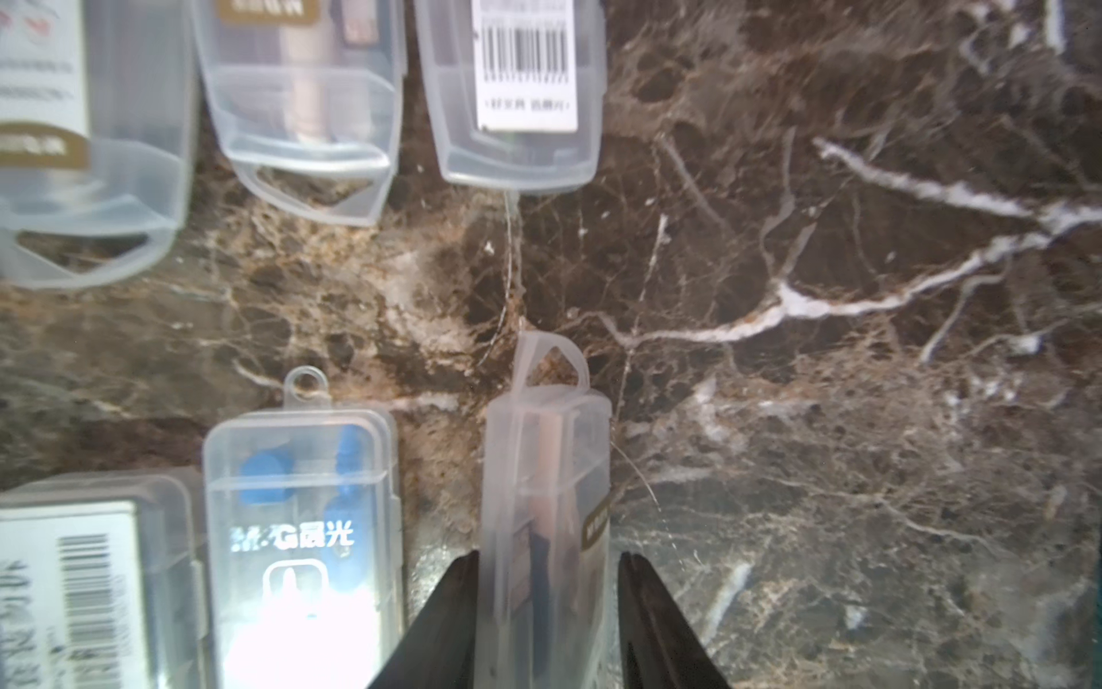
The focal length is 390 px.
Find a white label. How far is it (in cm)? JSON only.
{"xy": [526, 70], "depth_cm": 9.3}
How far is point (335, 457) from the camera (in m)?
0.097
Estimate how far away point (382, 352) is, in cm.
11.0
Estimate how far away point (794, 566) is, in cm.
12.9
